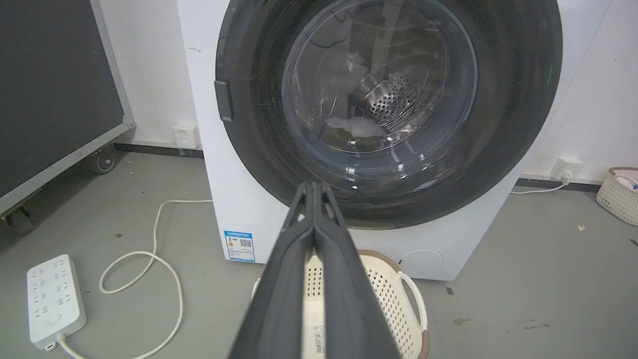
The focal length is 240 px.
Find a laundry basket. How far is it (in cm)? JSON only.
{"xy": [408, 325], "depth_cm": 45.3}
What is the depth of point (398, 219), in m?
0.47
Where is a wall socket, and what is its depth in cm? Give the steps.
Location: (568, 165)
Opposite edges: (560, 180), (573, 158)
Apparent size = √((573 - 560)² + (180 - 158)²) = 26 px
True size ≈ 10.4 cm
Distance = focal length · true size / apparent size = 240 · 10.4 / 26 = 96.0 cm
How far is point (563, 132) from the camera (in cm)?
94.3
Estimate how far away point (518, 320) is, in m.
0.58
